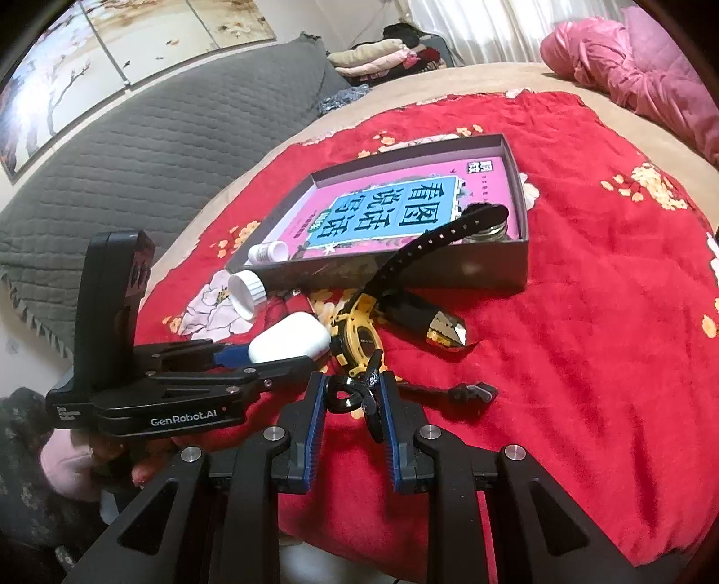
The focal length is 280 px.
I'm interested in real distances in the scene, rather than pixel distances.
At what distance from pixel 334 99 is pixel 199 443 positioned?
5.182ft

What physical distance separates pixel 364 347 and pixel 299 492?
11.7 centimetres

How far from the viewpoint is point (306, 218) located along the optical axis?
0.36 m

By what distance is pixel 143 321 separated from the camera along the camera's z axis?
37.2cm

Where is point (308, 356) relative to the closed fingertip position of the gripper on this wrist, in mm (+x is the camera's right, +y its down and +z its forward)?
(-32, -4, 55)

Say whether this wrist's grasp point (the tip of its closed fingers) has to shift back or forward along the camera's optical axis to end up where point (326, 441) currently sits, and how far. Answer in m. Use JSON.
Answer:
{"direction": "forward", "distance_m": 0.025}

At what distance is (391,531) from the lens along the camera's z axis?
0.352 ft

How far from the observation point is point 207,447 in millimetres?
184

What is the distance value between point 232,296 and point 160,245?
0.61m

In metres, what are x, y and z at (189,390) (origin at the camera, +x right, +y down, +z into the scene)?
(-0.083, 0.041, 0.118)

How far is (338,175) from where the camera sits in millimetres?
398

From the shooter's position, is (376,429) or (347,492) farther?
(347,492)

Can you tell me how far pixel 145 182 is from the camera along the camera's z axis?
607 mm

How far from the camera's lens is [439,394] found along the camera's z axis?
0.14 m

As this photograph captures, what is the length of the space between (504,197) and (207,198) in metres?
0.89

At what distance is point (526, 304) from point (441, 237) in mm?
73

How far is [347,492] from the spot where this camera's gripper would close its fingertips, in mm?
66

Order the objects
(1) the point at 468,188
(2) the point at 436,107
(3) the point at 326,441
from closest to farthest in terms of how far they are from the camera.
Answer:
1. (3) the point at 326,441
2. (1) the point at 468,188
3. (2) the point at 436,107

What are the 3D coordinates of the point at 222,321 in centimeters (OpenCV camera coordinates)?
(-14.6, 1.5, 28.5)

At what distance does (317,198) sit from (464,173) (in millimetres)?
222

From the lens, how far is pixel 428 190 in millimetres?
281

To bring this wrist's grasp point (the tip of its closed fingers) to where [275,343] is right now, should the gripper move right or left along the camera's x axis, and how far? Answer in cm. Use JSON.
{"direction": "left", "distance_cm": 5.6}

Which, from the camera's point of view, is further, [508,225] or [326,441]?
[508,225]

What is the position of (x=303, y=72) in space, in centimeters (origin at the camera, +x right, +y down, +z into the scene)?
(-28.5, -133.5, 112.5)

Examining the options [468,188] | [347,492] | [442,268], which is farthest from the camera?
[468,188]

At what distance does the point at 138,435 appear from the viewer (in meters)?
0.09

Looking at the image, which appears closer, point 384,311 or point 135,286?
point 135,286
